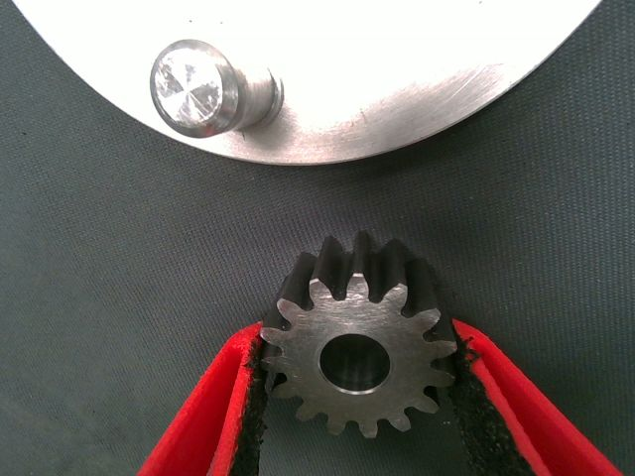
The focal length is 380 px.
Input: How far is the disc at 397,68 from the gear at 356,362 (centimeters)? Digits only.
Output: 6.3
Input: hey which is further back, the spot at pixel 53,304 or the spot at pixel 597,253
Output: spot at pixel 53,304
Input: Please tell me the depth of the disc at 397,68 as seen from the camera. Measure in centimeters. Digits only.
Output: 7.4
